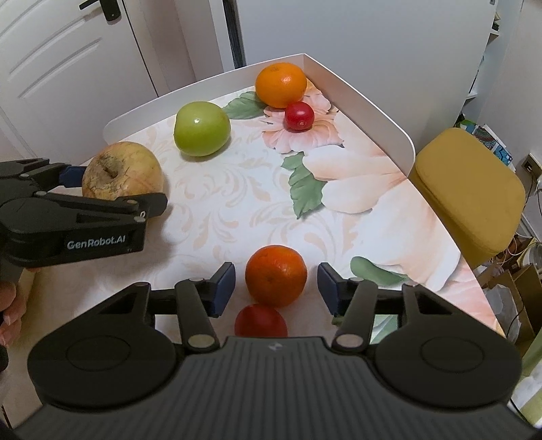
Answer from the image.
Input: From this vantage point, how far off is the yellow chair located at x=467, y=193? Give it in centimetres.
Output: 56.3 centimetres.
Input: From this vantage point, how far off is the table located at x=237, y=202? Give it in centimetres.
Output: 20.7 centimetres.
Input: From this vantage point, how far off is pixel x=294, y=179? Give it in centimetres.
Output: 21.5 centimetres.
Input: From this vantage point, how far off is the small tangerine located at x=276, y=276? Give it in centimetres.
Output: 12.6 centimetres.
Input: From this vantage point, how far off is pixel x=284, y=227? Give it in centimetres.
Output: 19.1 centimetres.
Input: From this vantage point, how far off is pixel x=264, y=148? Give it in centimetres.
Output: 23.8 centimetres.
